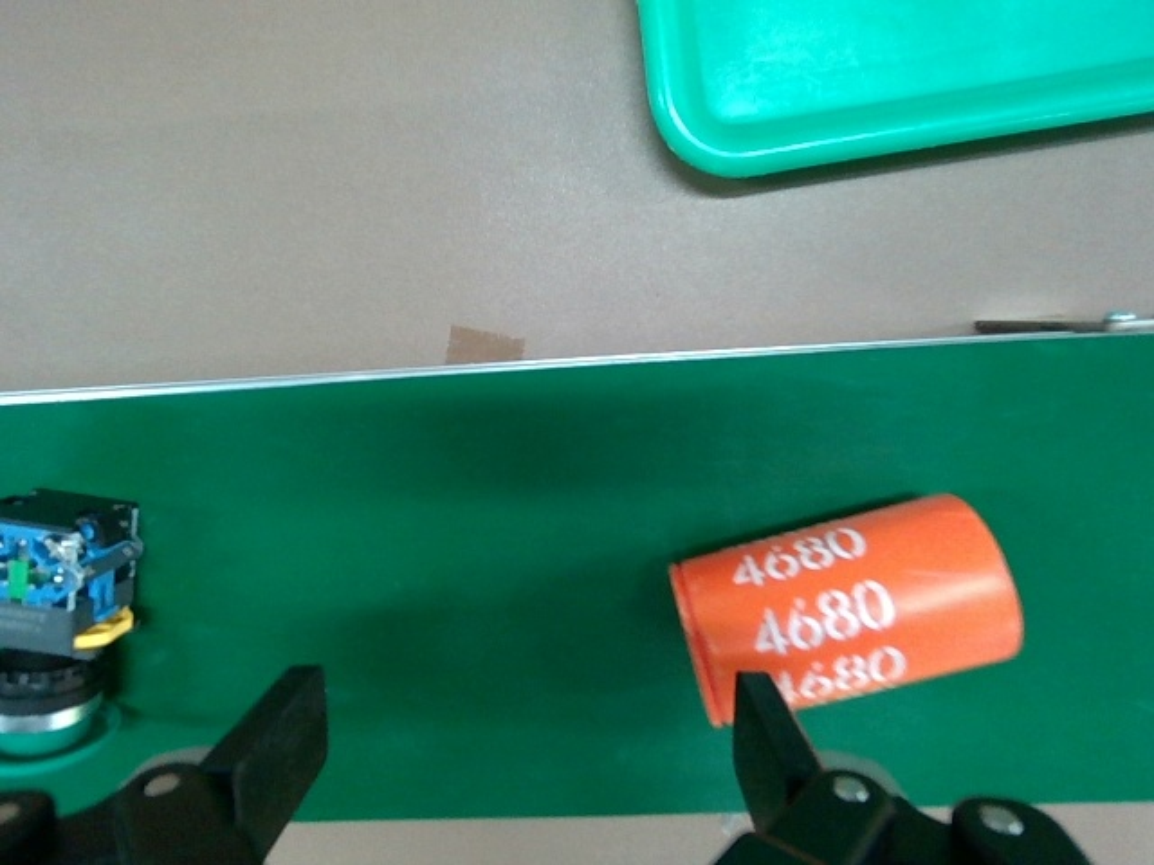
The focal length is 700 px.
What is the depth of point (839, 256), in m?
0.259
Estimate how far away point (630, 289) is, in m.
0.264
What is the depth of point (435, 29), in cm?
25.1
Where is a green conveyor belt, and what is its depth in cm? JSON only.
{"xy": [471, 543], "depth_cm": 21.0}
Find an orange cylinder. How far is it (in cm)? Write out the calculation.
Pixel: (846, 611)
Edge pixels: (689, 646), (1009, 567)
Size in pixels = √((1009 − 689)² + (646 − 567)²) = 330 px
True size ≈ 8.4 cm
Depth = focal length × true size ÷ size in pixels = 700 × 8.4 ÷ 330 = 17.8 cm
